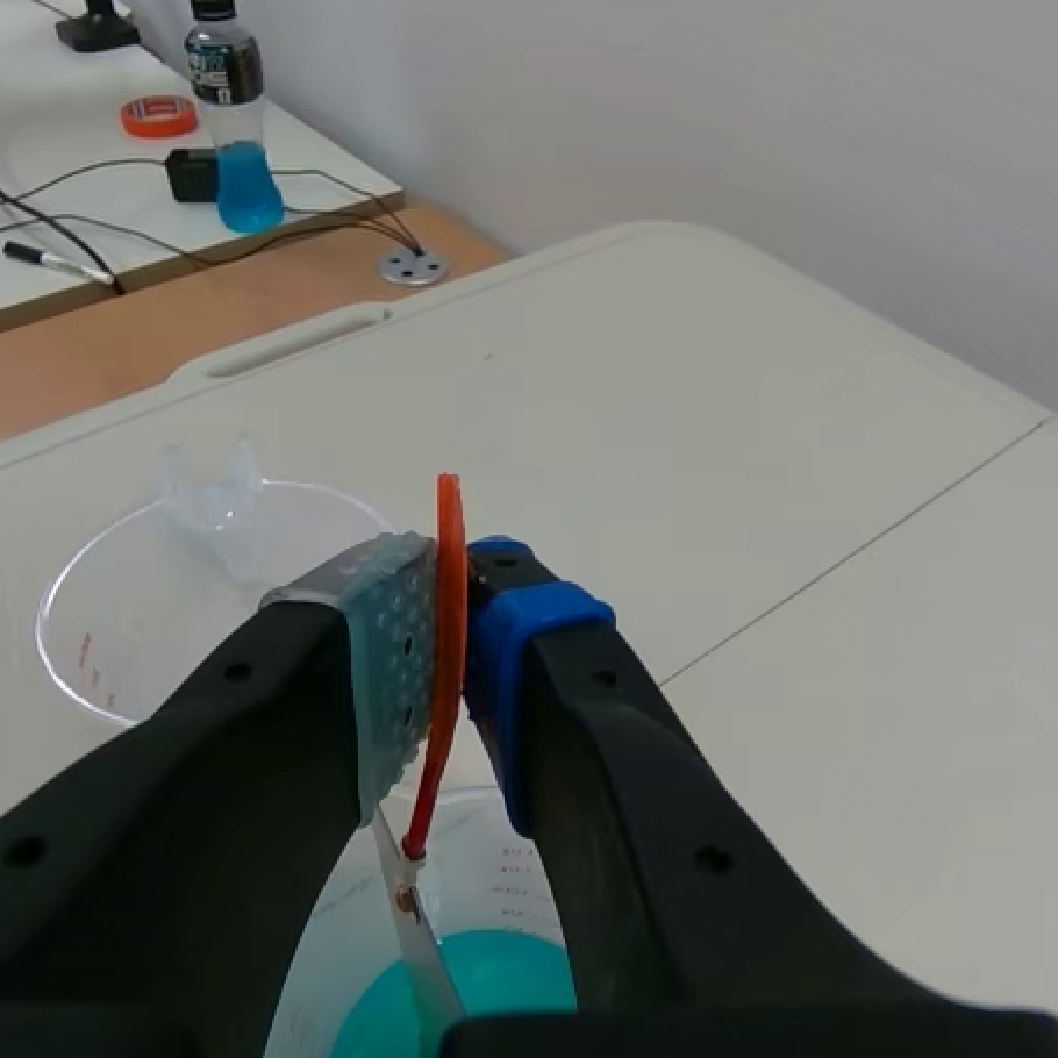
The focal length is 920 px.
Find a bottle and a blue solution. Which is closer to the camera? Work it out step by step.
Bottle: at (226, 70), depth ≈ 86.5 cm
Blue solution: at (252, 208), depth ≈ 97.5 cm
Depths: 86.5 < 97.5
Answer: bottle
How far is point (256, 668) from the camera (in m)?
0.089
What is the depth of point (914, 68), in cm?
56.8
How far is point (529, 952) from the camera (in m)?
0.232
